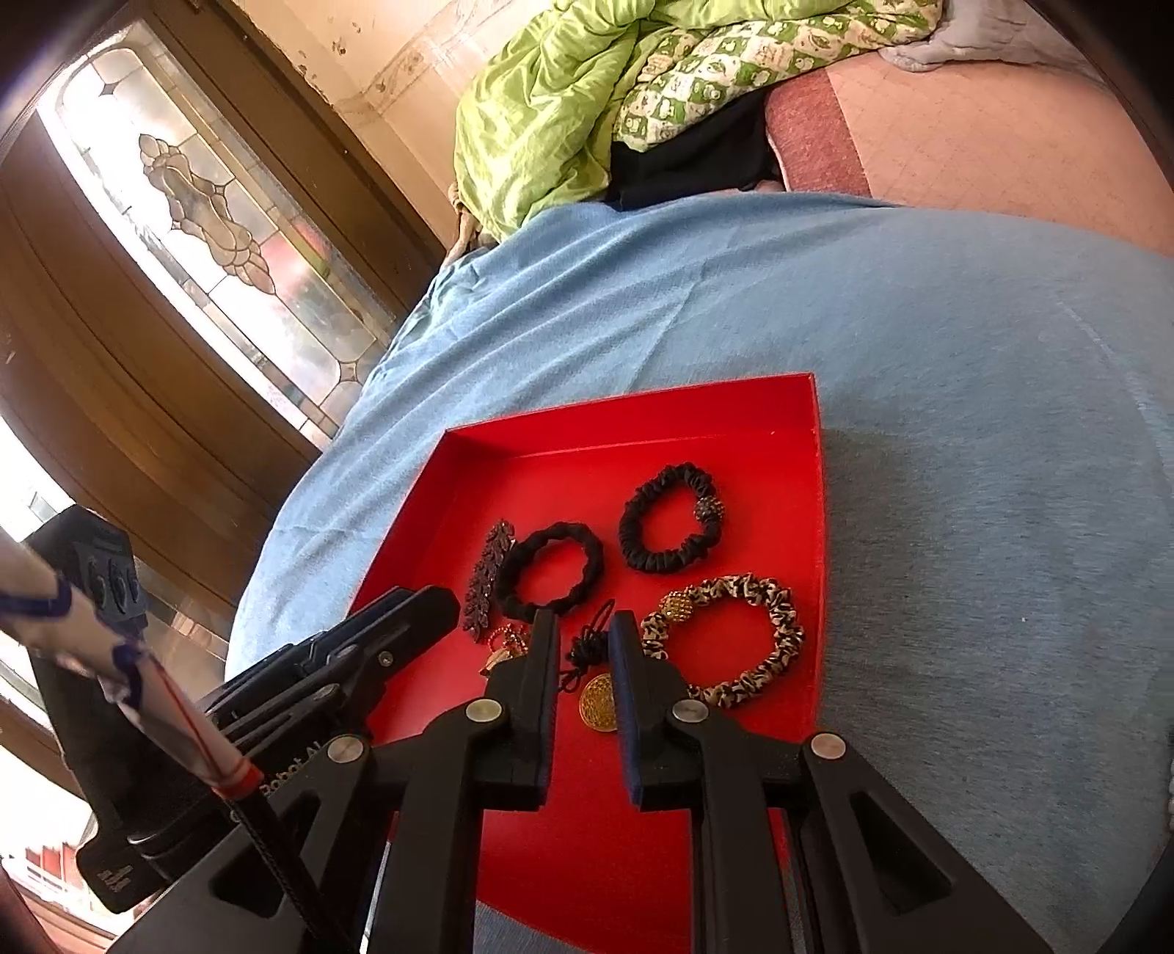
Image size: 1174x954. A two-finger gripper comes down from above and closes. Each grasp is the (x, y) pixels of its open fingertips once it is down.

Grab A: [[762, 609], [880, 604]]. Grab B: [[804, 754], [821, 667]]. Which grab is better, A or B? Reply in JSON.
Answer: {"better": "A", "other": "finger_hits_object"}

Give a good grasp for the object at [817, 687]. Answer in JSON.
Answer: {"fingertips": [[787, 635], [852, 635]]}

